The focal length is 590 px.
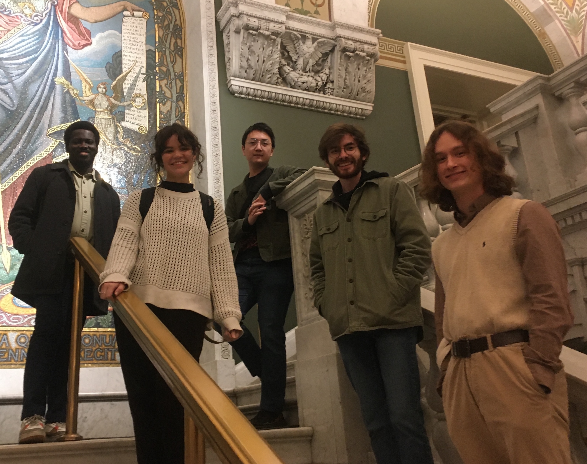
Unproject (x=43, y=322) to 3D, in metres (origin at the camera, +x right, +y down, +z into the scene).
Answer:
(-1.01, 0.36, 2.39)

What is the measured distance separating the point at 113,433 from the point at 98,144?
5.52 ft

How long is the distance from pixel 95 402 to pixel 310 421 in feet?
5.36

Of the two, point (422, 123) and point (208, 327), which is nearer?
point (208, 327)

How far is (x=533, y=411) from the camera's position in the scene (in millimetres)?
1319

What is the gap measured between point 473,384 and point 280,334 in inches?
51.9

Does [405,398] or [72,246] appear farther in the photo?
[72,246]

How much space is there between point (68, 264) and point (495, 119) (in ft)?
20.7

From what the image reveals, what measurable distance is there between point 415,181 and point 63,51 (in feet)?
9.72

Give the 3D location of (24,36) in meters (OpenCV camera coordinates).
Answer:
(-1.98, -1.44, 4.36)

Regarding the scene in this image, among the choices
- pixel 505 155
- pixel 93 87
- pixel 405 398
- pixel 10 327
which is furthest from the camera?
pixel 93 87

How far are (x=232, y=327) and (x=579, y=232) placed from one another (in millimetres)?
1697

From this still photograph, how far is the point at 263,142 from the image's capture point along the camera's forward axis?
2.93 m

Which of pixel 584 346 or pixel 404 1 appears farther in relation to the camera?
pixel 404 1

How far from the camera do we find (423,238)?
81.6 inches

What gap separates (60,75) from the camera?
4.39 meters

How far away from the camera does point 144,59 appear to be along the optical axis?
4.76m

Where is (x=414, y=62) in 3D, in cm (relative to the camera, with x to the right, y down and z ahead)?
(117, -164, 578)

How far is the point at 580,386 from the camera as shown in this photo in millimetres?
1692

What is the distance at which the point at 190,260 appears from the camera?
6.69 ft

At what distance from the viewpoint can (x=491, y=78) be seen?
628cm

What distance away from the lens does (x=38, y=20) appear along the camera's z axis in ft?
14.6

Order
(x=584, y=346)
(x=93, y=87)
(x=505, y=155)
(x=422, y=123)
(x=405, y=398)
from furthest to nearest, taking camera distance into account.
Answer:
(x=422, y=123), (x=93, y=87), (x=505, y=155), (x=584, y=346), (x=405, y=398)
